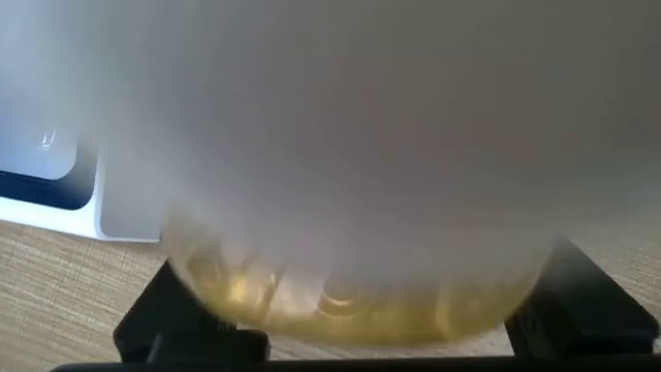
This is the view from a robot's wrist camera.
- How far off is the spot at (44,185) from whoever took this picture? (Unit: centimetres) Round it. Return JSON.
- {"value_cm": 14}
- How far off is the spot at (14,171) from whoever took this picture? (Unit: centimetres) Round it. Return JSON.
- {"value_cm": 15}
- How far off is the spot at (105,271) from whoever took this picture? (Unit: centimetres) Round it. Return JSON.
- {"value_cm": 20}
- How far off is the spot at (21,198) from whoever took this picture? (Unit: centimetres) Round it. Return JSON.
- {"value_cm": 14}
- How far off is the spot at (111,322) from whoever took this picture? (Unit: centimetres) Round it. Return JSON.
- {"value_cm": 20}
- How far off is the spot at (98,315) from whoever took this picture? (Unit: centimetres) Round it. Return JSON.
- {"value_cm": 20}
